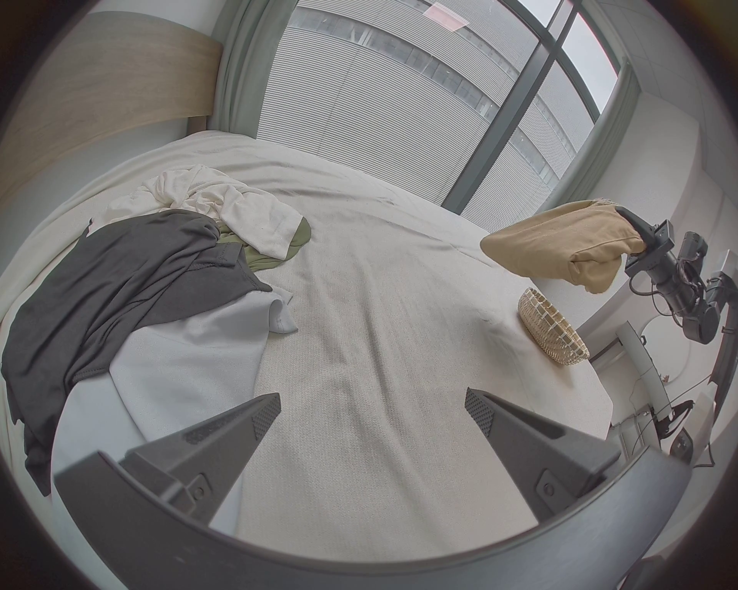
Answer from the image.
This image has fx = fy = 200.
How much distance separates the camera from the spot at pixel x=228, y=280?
Roughly 181mm.
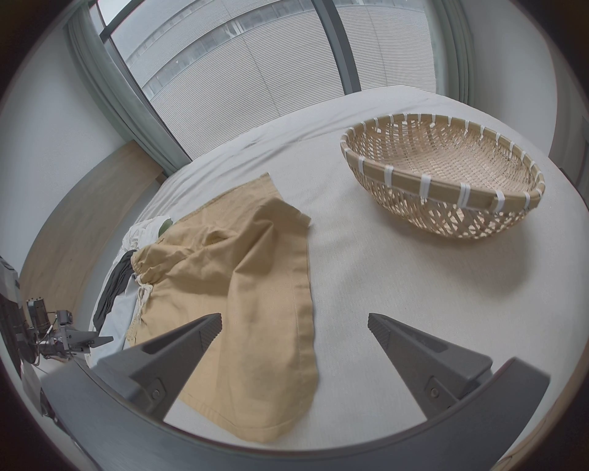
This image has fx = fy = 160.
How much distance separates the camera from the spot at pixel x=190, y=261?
Roughly 223mm.
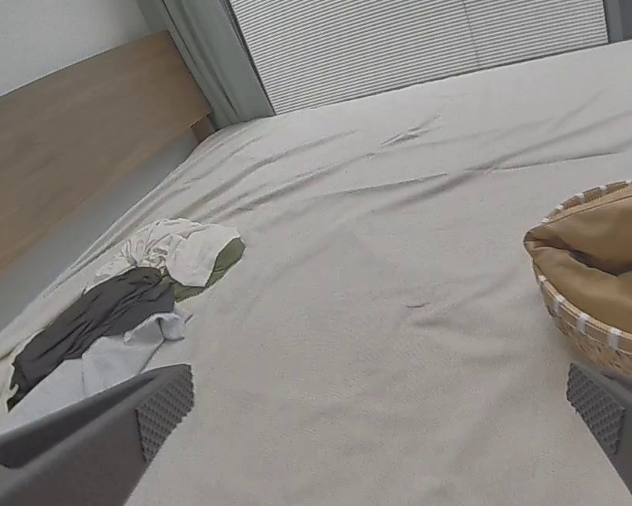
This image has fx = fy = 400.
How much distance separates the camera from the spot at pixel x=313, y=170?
Roughly 952mm.
